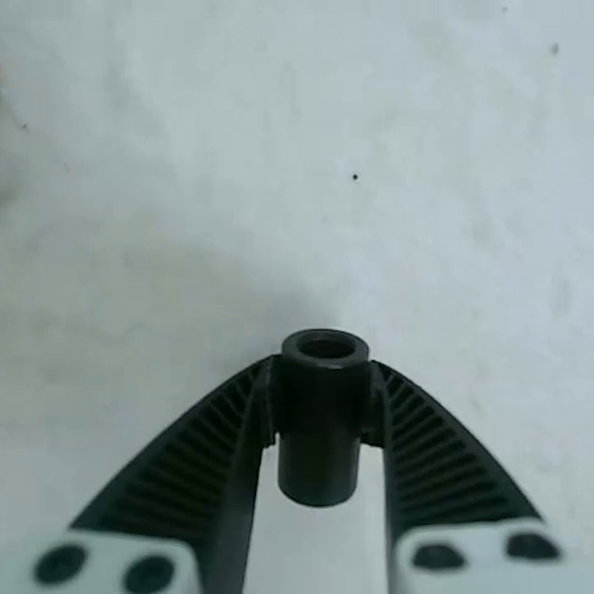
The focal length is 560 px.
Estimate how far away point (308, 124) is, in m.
0.126
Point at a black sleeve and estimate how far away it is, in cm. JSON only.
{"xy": [324, 426], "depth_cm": 11.9}
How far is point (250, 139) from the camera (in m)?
0.127
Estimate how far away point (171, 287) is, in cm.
13.5
